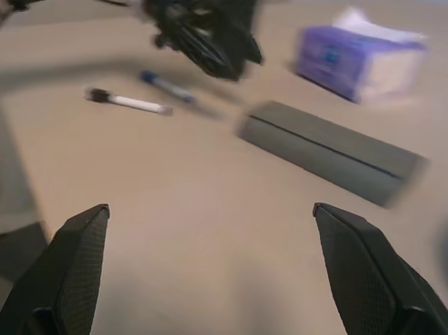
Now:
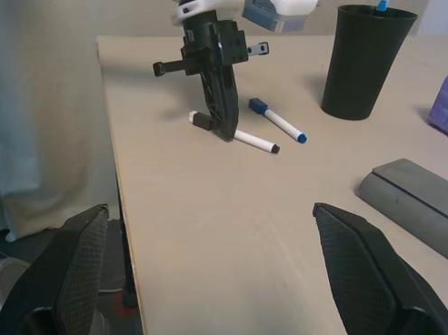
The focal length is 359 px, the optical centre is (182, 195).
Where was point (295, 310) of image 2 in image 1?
[193, 236]
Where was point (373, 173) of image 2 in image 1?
[252, 117]
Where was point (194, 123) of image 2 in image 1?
[87, 99]
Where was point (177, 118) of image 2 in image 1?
[70, 96]
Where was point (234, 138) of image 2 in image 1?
[127, 106]
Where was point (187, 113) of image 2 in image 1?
[80, 90]
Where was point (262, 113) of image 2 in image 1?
[150, 82]
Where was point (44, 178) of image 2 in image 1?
out of view
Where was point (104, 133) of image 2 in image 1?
[9, 134]
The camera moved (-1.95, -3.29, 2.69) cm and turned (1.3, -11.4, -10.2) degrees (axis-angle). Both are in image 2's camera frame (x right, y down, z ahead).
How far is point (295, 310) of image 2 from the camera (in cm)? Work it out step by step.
Same point in image 1: (193, 236)
Lens distortion: small
Corrected for the turn = (193, 236) rotated by (-1.3, 11.4, 10.2) degrees = (257, 253)
Disparity in y = 253 - 310 = -57 px
Pixels from centre = 253 - 195 = 58 px
Depth = (focal length · move down - pixels from centre · move ahead) / disparity = (359 · (-3.29) - 58 · 2.69) / (-57) = (-1181.11 - 156.02) / (-57) = -1337.13 / (-57) = 23.5 cm
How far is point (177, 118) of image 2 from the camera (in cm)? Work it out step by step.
Same point in image 1: (70, 96)
Lens distortion: small
Corrected for the turn = (70, 96) rotated by (-1.3, 11.4, 10.2) degrees = (162, 97)
Disparity in y = 97 - 118 = -21 px
Pixels from centre = 97 - 195 = -98 px
Depth = (focal length · move down - pixels from centre · move ahead) / disparity = (359 · (-3.29) - (-98) · 2.69) / (-21) = (-1181.11 - (-263.62)) / (-21) = -917.49 / (-21) = 43.7 cm
